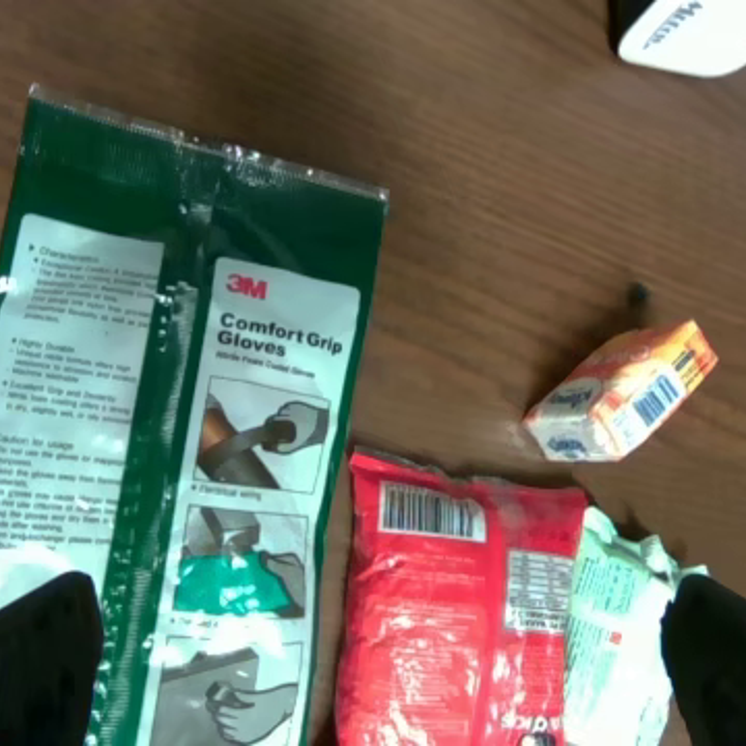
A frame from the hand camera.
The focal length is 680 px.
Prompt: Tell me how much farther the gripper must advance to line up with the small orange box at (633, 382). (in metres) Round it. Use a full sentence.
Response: Along the gripper's pointing direction, the small orange box at (633, 382) lies ahead of the fingertips by 0.18 m.

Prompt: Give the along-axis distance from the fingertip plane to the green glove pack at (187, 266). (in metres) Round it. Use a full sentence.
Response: The axial distance from the jaws to the green glove pack at (187, 266) is 0.18 m.

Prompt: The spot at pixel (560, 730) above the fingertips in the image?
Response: No.

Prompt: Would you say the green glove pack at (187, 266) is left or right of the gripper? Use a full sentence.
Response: To grasp the green glove pack at (187, 266), the jaws have to slide left.

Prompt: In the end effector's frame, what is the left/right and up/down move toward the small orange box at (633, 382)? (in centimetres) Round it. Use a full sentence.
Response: Aligning the claw with the small orange box at (633, 382) in the gripper's own frame takes 11 cm to the right and 5 cm down.

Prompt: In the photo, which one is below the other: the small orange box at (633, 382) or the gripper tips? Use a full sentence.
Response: The gripper tips appear below the small orange box at (633, 382) in the photo.

